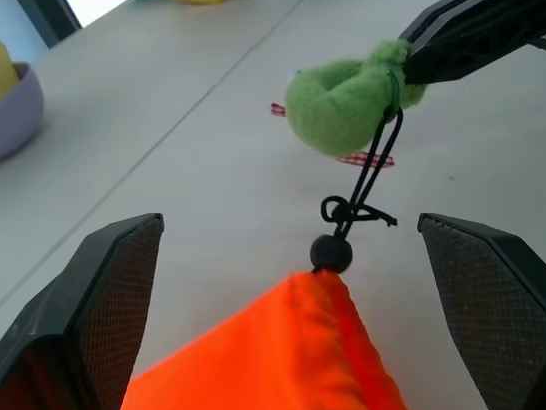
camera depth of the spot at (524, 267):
0.069 metres
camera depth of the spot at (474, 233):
0.081 metres
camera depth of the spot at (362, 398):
0.111 metres
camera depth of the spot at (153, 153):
0.297 metres
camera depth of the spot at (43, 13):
0.773 metres
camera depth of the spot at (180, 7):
0.549 metres
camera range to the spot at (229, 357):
0.148 metres
